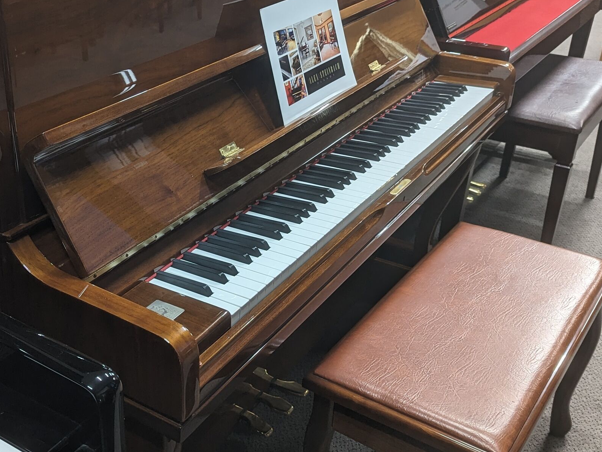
The distance from the camera to the piano keyboard seen at x=316, y=201 is 1.66 m.
Looking through the camera, the spot at pixel x=127, y=146 is about 1.45 m away.
Measured point to point, the spot at pixel x=127, y=146 and the piano keyboard seen at x=316, y=201 are 0.42 m apart.
Measured from the camera, the spot at pixel x=323, y=52 is 1.85 m away.
The distance between the lens and the spot at pixel x=76, y=431 is 1.09 m.
